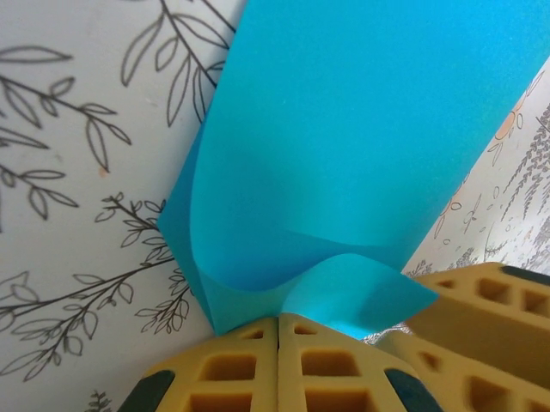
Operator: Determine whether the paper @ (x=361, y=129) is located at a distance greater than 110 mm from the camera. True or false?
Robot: false
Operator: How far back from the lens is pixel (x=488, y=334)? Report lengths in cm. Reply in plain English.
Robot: Along the camera's viewing axis, pixel (x=488, y=334) is 10.5 cm out.
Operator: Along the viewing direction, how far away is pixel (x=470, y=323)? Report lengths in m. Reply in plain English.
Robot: From the lens, pixel (x=470, y=323) is about 0.108 m away.
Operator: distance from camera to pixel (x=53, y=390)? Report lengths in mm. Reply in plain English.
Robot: The camera sees pixel (x=53, y=390) at a depth of 61 mm.
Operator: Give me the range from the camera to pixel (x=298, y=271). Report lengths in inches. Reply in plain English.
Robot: Relative to the camera, pixel (x=298, y=271) sits at a depth of 3.5 in.
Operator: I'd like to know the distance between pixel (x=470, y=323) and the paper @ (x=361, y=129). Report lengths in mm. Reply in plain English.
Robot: Pixel (x=470, y=323) and the paper @ (x=361, y=129) sit about 76 mm from each other.
